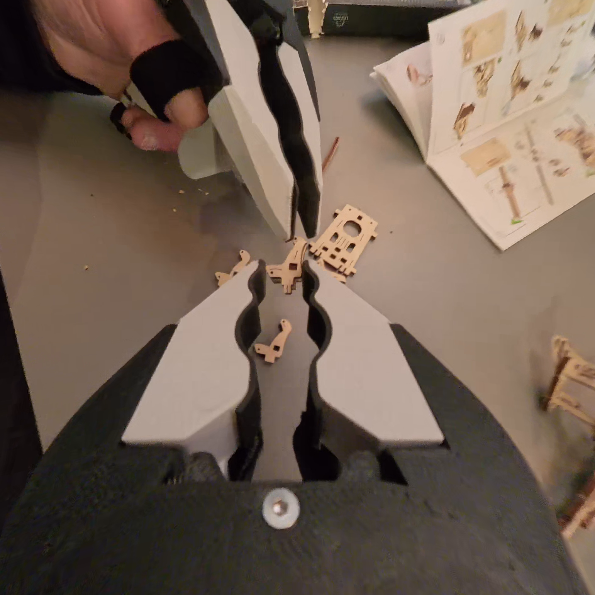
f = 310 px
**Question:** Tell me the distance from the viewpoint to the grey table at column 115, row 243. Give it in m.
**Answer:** 0.194 metres.

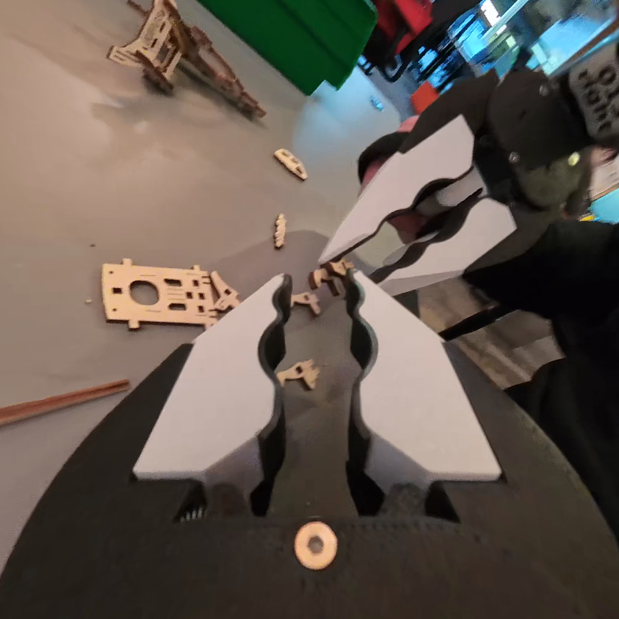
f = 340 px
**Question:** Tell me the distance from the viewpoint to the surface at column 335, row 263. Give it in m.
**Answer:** 0.161 metres.

